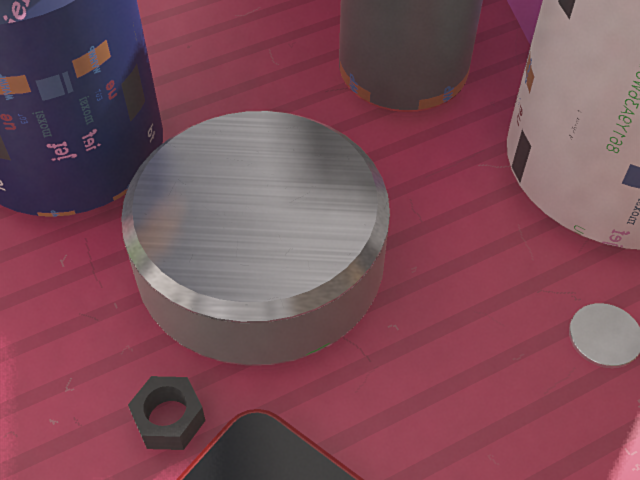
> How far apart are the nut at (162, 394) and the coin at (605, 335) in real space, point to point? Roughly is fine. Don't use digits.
Fourteen centimetres.
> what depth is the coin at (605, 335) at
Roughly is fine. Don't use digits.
Twenty-eight centimetres.
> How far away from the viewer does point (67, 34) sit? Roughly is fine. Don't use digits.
Twenty-five centimetres.
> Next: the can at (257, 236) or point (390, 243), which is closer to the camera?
The can at (257, 236).
